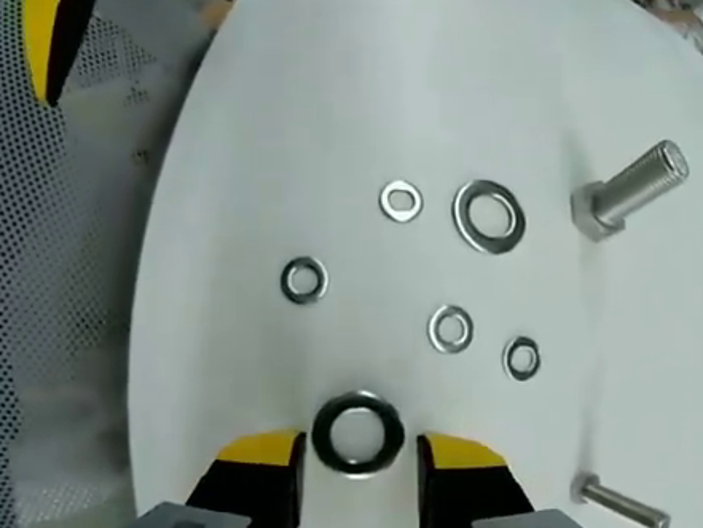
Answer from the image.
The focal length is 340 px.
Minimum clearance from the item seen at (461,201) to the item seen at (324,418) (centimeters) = 7.5
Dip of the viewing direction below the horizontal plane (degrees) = 75
